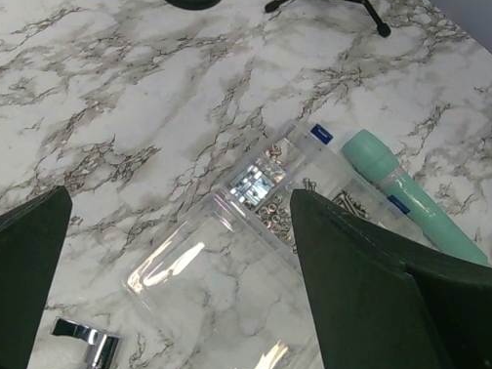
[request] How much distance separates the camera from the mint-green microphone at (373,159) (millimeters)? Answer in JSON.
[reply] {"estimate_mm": 458}
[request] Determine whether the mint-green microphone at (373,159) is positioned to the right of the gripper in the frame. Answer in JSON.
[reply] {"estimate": true}
